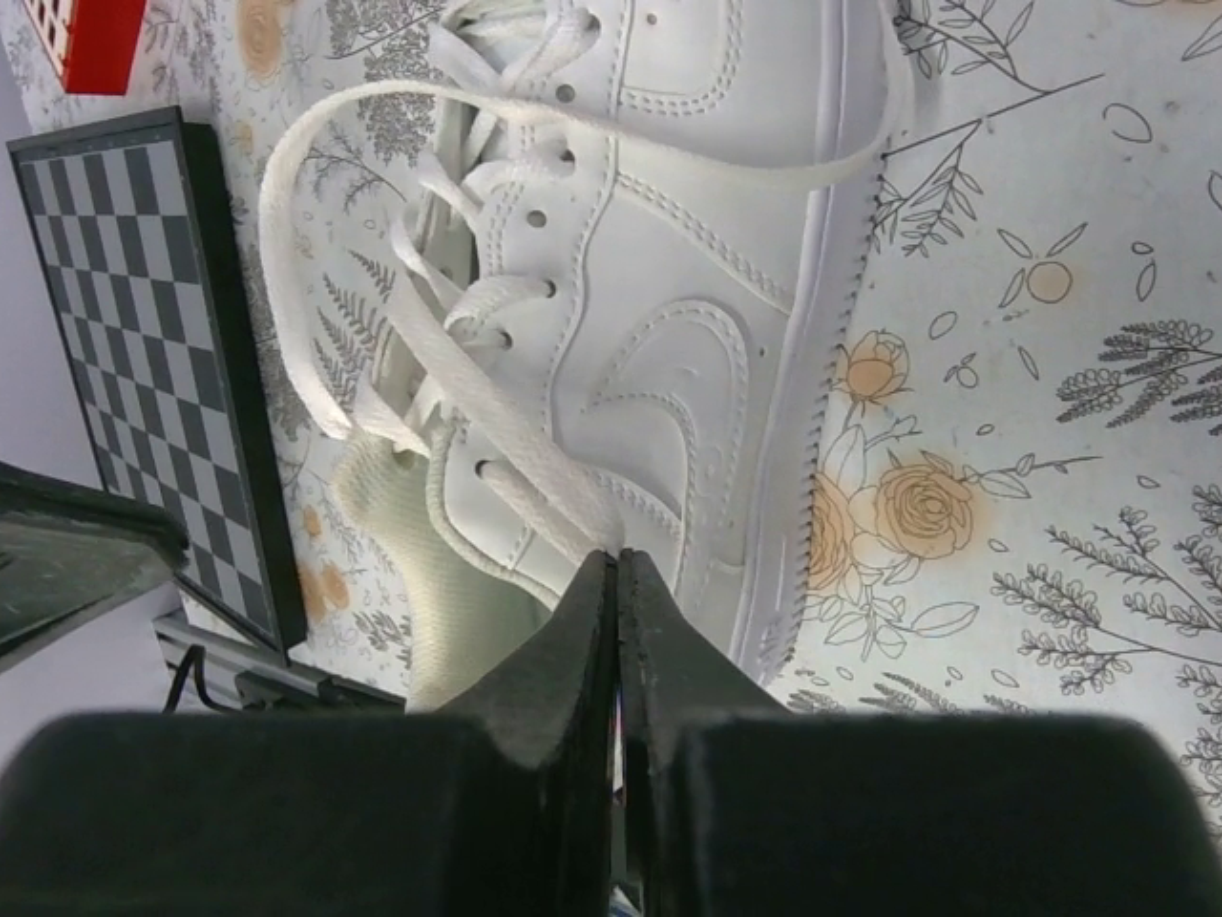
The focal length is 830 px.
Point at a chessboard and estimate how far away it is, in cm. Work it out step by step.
Position in the image: (125, 195)
Endpoints: (106, 122), (231, 623)
Size in the image = √((231 - 106)² + (623 - 122)²) = 516 px
True size ≈ 31.3 cm
Distance from the camera = focal length × true size / size in the image = 830 × 31.3 / 516 = 50.3 cm
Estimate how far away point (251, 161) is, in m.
0.41
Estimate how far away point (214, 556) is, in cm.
53.9
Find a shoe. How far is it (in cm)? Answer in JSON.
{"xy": [631, 237], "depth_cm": 17.2}
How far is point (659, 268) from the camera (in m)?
0.17
